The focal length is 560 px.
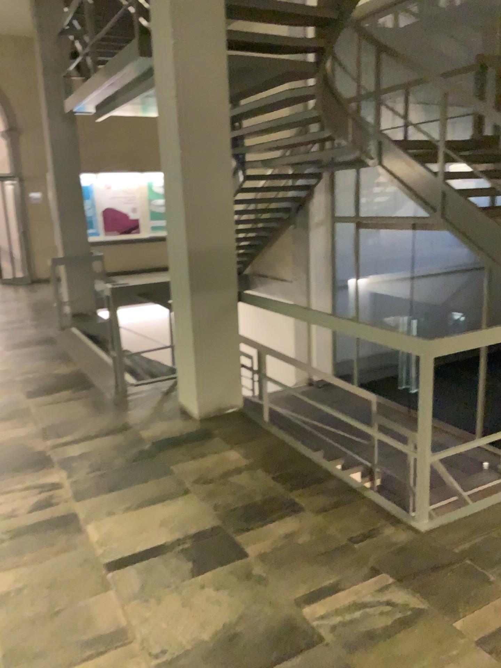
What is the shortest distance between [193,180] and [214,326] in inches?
39.5

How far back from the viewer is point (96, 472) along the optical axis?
3.28m

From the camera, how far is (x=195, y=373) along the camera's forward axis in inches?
157

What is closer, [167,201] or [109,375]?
[167,201]

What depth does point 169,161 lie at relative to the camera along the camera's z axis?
3766 mm

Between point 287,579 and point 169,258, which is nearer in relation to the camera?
point 287,579

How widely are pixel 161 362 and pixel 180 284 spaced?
108 centimetres

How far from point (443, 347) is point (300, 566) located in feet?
3.81

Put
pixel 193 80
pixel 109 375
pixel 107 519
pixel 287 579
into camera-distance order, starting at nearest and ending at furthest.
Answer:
pixel 287 579 < pixel 107 519 < pixel 193 80 < pixel 109 375

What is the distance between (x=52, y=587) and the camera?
2.30 m

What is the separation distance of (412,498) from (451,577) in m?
0.43

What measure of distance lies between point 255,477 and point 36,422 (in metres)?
1.83

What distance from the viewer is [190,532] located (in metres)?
2.64

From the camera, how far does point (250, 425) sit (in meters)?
3.89

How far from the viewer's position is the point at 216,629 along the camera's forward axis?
2039 mm

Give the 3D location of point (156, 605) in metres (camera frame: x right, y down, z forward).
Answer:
(-0.36, 1.08, 2.17)

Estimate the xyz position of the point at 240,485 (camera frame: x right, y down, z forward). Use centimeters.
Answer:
(-5, 87, 307)

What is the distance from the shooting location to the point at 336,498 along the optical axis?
2.89 m

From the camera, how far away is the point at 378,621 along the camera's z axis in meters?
2.05

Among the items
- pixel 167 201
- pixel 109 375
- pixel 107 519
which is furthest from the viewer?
pixel 109 375

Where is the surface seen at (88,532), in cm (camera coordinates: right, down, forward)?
(-77, 98, 267)

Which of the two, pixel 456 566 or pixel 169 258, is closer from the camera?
pixel 456 566

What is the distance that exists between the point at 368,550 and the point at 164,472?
51.3 inches
